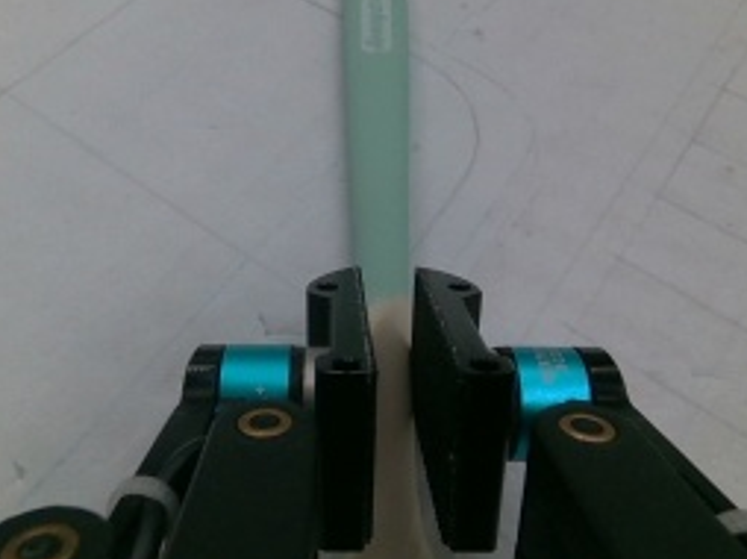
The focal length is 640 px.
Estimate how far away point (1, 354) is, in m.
0.115
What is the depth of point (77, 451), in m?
0.106
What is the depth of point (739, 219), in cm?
13.0
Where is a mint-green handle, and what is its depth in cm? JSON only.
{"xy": [374, 10], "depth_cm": 15.1}
